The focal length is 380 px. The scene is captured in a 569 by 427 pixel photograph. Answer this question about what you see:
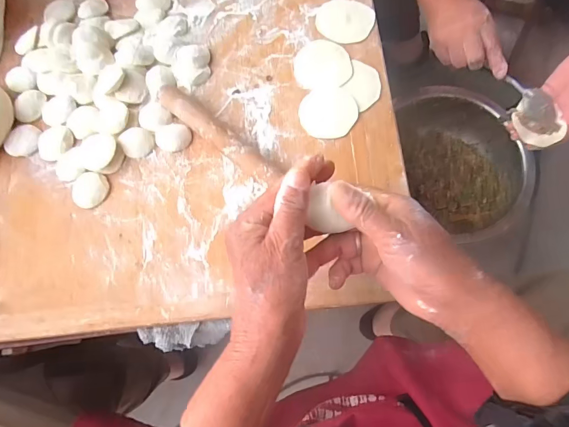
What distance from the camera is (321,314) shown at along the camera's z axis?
89.2 cm

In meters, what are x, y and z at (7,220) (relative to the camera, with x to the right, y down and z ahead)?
(-0.299, 0.007, 0.444)

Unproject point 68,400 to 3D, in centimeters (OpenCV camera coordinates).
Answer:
(-24.6, 21.4, 46.3)

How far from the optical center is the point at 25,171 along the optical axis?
0.460 meters

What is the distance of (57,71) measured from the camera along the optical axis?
0.491 meters

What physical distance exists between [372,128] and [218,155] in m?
0.180

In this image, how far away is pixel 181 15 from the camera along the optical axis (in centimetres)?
51.4

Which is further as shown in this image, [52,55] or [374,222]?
[52,55]

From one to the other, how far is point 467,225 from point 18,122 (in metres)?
0.661

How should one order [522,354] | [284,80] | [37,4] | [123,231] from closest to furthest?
1. [522,354]
2. [123,231]
3. [284,80]
4. [37,4]

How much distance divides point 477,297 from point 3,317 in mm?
444

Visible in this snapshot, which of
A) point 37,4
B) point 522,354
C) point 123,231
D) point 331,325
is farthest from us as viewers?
point 331,325

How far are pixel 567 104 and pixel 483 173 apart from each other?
0.634 ft

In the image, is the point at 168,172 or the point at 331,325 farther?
the point at 331,325

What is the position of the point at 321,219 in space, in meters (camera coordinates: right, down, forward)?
(0.029, 0.005, 0.290)

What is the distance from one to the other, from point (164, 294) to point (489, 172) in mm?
595

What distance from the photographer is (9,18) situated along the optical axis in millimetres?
535

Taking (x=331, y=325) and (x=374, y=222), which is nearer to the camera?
(x=374, y=222)

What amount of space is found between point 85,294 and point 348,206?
0.301m

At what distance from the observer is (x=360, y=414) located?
41.3cm

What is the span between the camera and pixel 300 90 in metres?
0.465

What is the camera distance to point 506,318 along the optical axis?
0.227 metres

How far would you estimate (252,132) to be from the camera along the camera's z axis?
0.452 m
